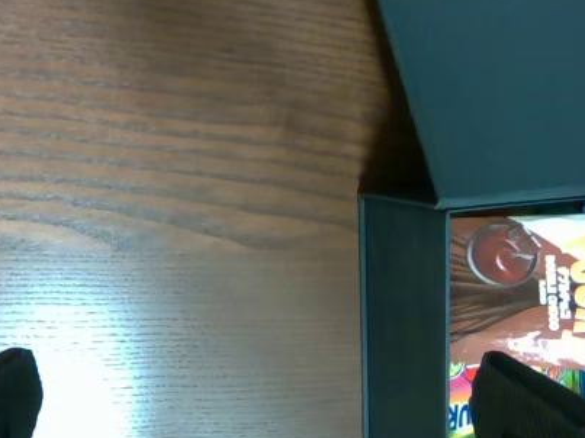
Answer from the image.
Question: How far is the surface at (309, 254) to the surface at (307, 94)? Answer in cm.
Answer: Looks like 9.1 cm.

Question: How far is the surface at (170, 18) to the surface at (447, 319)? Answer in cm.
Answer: Looks like 20.0 cm.

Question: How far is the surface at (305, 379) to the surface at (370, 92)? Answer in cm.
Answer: Looks like 17.6 cm.

